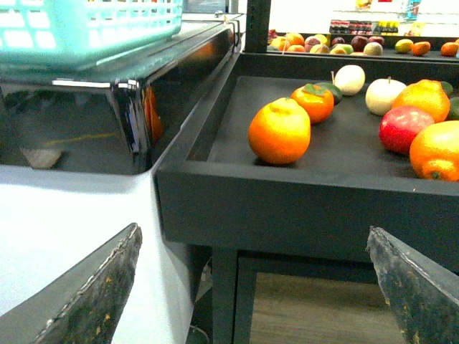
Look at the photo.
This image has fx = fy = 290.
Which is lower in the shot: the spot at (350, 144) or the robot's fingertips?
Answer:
the robot's fingertips
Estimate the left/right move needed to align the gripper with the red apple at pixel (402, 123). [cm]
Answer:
right: 25.9cm
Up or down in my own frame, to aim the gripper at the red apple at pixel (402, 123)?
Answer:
down
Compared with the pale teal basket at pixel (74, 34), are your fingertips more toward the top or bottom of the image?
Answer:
bottom
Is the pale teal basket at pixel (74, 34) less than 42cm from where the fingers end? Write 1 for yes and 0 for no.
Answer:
1
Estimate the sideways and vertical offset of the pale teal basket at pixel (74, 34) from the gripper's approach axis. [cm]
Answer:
left: 11.6cm, up: 5.6cm
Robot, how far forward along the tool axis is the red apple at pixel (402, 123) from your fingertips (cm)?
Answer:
33.9cm
